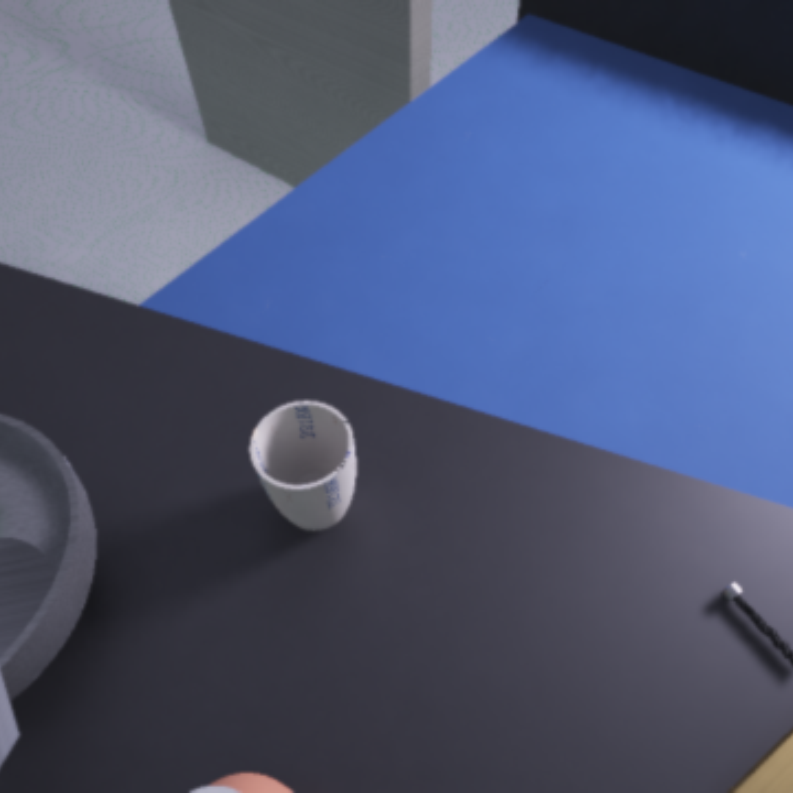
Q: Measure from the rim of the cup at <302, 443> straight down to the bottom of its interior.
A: approximately 5 cm
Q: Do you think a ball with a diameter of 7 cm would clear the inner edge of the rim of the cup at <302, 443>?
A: no
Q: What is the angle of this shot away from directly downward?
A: approximately 35°
